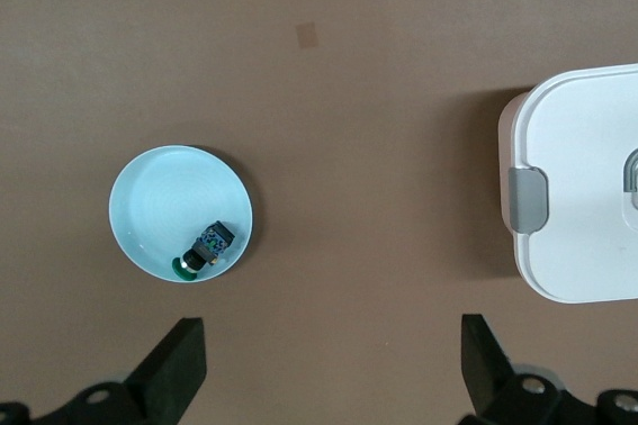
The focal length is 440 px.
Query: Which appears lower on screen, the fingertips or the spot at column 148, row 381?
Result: the spot at column 148, row 381
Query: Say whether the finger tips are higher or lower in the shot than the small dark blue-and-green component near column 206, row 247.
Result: lower
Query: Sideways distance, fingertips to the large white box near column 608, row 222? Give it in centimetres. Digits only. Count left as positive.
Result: -25.3
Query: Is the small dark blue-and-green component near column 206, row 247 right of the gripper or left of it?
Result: left
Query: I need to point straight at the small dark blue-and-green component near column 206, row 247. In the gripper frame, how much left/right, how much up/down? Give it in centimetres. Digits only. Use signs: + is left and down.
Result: [19.2, 8.5]
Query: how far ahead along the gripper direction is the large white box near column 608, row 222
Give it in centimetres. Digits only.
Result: 26.7
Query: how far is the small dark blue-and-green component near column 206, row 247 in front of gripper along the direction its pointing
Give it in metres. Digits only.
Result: 0.386
